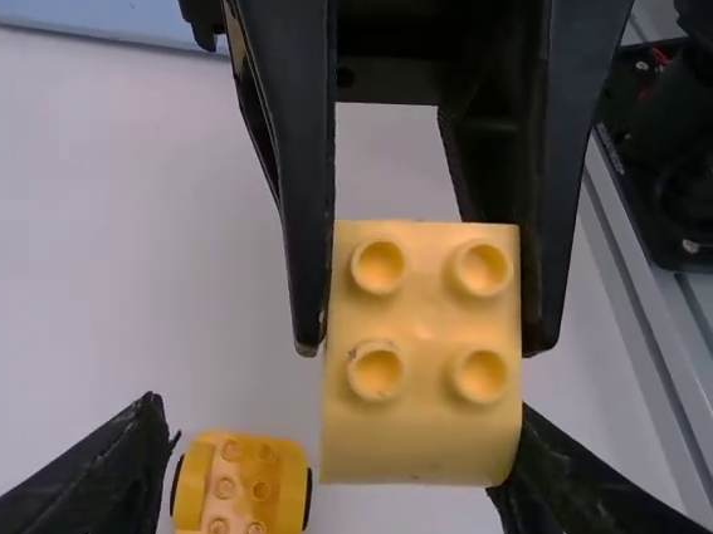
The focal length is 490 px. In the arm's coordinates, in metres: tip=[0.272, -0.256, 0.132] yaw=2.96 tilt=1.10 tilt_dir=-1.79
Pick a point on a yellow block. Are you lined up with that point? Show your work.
Yellow block: at (423, 353)
Spot straight below the gripper: (323, 422)
Offset right in the image ≈ 0.014 m
Offset up in the image ≈ 0.004 m
Image right, in the arm's axes = (cos(yaw), sin(yaw)) = (cos(2.96), sin(2.96)) = (-0.984, 0.181)
Image up, in the arm's axes = (-sin(yaw), cos(yaw)) = (-0.181, -0.984)
Move = offset right × image right + offset up × image up = 0.014 × (-0.984, 0.181) + 0.004 × (-0.181, -0.984) = (-0.015, -0.001) m
New position = tip + move = (0.272, -0.256) + (-0.015, -0.001) = (0.257, -0.257) m
Distance to move = √((-0.015)² + (-0.001)²) = 0.015 m
Lined up (within 0.02 m)? 0.015 < 0.02, so yes
